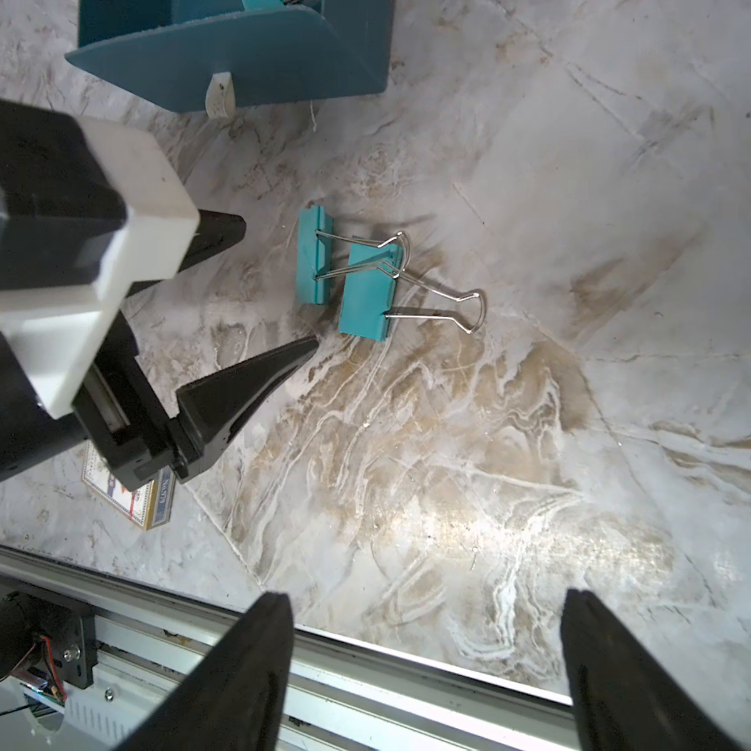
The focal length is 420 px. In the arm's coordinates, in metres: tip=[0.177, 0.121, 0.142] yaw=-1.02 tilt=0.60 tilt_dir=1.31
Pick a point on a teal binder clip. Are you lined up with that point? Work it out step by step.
Teal binder clip: pixel (377, 261)
Going straight down, the gripper lands at: (542, 472)
Gap right in the image ≈ -0.087 m
Gap up in the image ≈ 0.103 m
Image right, in the arm's axes = (cos(yaw), sin(yaw)) = (cos(-1.02), sin(-1.02)) = (0.523, -0.852)
Image up, in the arm's axes = (-sin(yaw), cos(yaw)) = (0.852, 0.523)
Move = gap right * image right + gap up * image up = -0.087 * (0.523, -0.852) + 0.103 * (0.852, 0.523) = (0.042, 0.128) m
New position = tip + move = (0.177, 0.121) + (0.042, 0.128) = (0.219, 0.249) m
Length of the move = sqrt(0.042^2 + 0.128^2) = 0.135 m
Lined up (within 0.02 m)? 0.135 >= 0.02, so no
